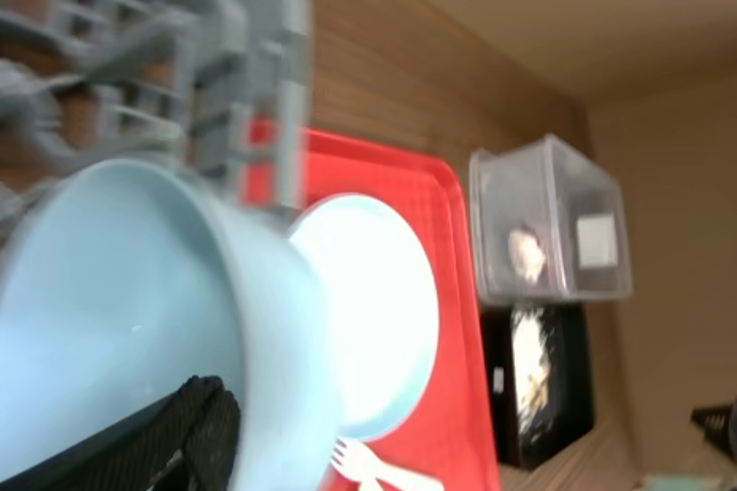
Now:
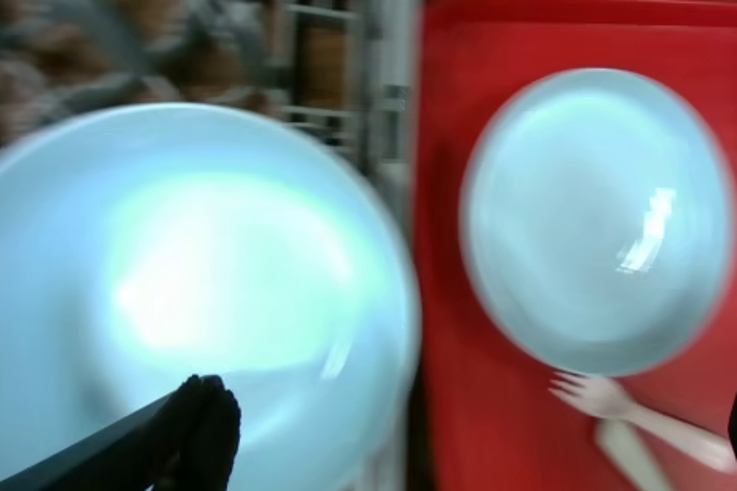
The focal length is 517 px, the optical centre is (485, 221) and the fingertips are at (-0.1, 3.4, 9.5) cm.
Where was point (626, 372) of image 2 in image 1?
[375, 436]
